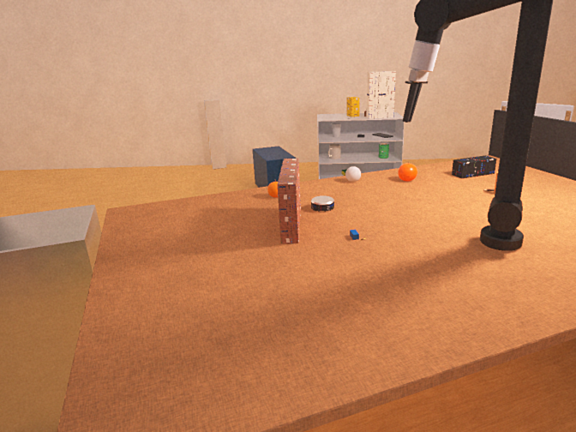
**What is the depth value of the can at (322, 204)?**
4.8 feet from the camera.

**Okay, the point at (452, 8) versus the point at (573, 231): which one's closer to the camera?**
That's the point at (452, 8).

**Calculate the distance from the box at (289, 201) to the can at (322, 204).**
I'd say 0.9 feet.

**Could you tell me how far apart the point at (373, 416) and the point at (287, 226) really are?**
Looks like 2.5 feet.

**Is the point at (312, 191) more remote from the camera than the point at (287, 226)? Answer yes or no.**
yes

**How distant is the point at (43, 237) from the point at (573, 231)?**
5.3 feet

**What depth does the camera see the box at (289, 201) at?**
Depth: 4.0 feet.

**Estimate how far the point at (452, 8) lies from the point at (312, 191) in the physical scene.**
Approximately 2.8 feet.

